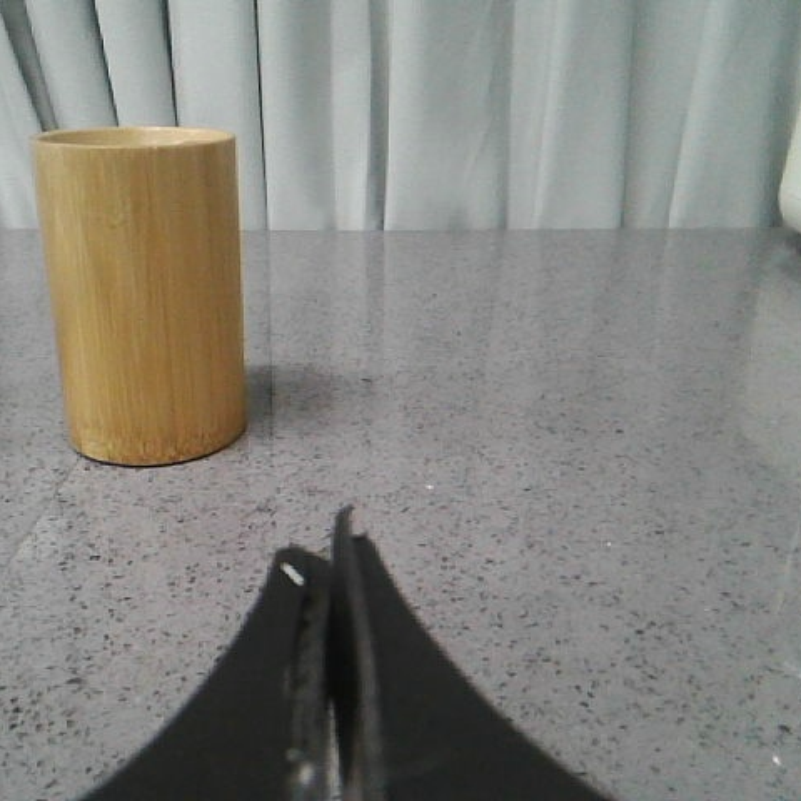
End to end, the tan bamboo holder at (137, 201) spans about 14.9 cm.
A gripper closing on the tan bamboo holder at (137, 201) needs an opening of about 7.5 cm.
